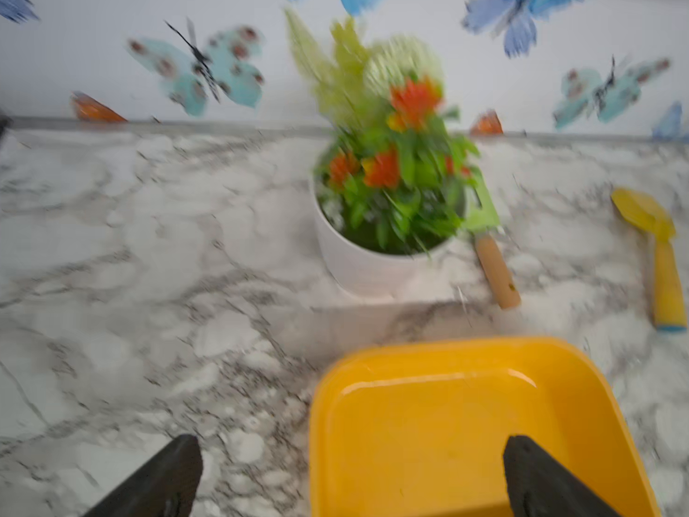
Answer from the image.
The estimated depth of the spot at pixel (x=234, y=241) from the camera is 35.4 centimeters.
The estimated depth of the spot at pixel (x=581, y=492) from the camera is 6.6 centimeters.
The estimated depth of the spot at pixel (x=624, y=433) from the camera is 23.3 centimeters.
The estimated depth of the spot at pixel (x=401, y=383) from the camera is 29.6 centimeters.
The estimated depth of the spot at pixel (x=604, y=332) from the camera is 34.9 centimeters.
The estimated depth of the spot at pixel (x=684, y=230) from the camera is 43.6 centimeters.
